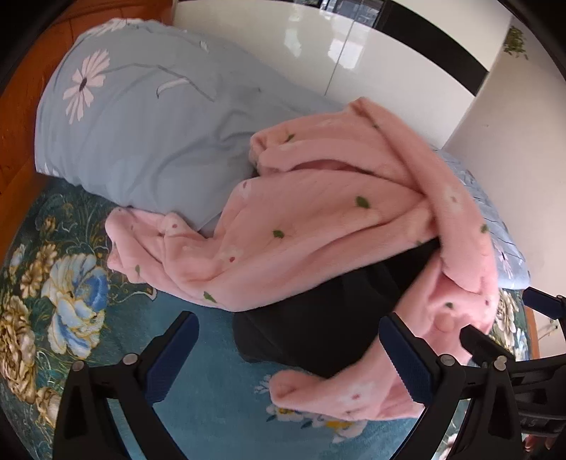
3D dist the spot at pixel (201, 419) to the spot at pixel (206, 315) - 154 mm.
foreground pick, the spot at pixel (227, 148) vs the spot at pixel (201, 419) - The spot at pixel (201, 419).
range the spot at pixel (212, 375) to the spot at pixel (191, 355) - 40 mm.
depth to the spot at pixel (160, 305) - 273 mm.
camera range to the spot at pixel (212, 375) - 242 mm.
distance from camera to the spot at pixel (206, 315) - 285 mm.
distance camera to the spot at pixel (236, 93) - 327 mm.
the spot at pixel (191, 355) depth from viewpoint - 250 mm.
